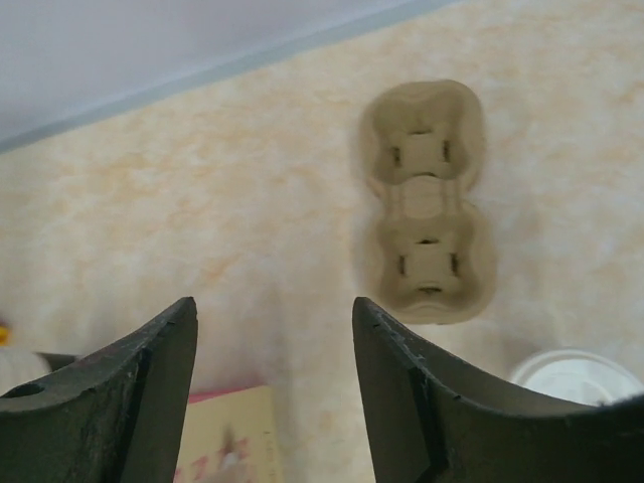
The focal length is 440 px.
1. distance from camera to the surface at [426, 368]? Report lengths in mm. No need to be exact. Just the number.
87
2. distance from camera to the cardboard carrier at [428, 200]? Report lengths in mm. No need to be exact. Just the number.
383
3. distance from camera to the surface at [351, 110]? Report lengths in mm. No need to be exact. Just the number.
506
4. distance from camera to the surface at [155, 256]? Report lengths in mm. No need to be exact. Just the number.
529
